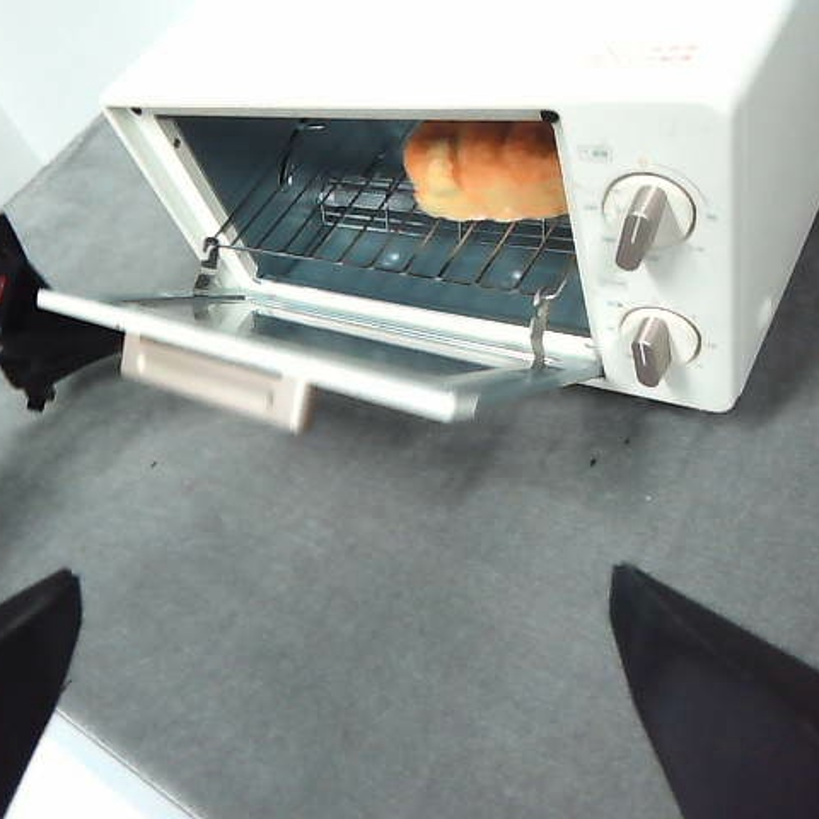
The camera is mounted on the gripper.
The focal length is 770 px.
[request] Test item: indicate whether the oven at (502,41) is located left or right of the gripper.
[reply] right
[request] Tell me the distance from the viewpoint to the oven at (502,41). Measure in cm.
[reply] approximately 33.3 centimetres
